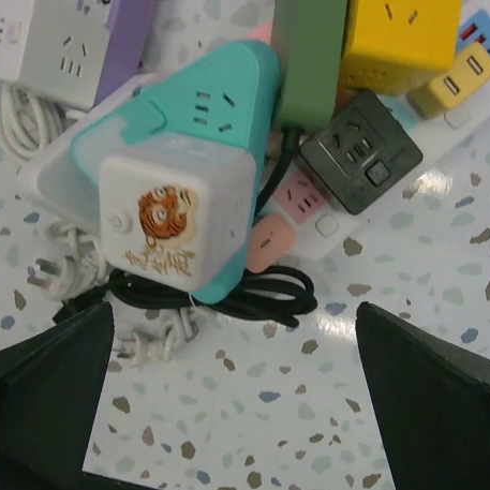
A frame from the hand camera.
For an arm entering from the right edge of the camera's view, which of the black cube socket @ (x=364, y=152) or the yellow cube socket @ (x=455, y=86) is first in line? The yellow cube socket.
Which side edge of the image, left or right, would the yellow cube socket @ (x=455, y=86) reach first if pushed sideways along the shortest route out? Right.
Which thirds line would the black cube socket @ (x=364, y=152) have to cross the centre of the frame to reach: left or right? Left.
